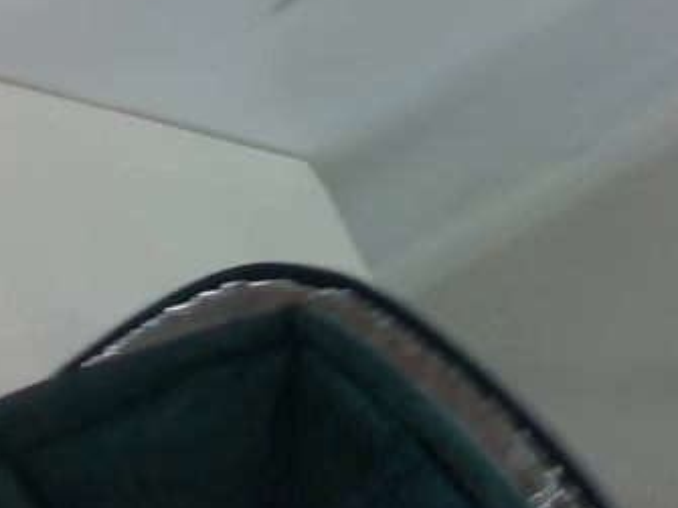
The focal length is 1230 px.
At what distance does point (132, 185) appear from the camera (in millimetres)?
653

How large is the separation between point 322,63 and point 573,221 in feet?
2.967

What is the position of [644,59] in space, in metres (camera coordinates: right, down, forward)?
(0.264, -0.168, 1.065)

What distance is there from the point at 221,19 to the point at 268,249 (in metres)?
0.193

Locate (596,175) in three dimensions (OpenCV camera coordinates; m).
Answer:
(0.313, -0.096, 1.500)

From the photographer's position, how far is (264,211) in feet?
2.656

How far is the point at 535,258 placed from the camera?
1.603 m

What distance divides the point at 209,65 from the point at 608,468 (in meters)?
1.092

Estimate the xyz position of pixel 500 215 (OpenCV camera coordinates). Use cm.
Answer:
(19.1, -4.5, 144.7)

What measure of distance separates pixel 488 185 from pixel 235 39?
65.1 cm

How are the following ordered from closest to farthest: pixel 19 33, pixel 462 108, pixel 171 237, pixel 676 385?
pixel 19 33
pixel 171 237
pixel 462 108
pixel 676 385

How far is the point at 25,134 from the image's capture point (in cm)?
58.1

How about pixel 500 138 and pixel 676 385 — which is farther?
pixel 676 385

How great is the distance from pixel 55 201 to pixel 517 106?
538 mm

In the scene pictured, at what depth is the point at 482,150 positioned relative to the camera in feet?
3.657

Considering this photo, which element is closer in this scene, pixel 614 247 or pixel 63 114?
pixel 63 114

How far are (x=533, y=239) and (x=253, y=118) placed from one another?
87.9 centimetres

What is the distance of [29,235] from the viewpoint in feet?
1.759

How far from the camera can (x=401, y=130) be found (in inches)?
37.20

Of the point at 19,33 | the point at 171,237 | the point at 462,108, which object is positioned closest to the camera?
the point at 19,33

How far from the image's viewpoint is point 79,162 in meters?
0.615

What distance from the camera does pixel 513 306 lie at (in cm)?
161.6

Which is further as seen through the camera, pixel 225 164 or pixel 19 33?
pixel 225 164
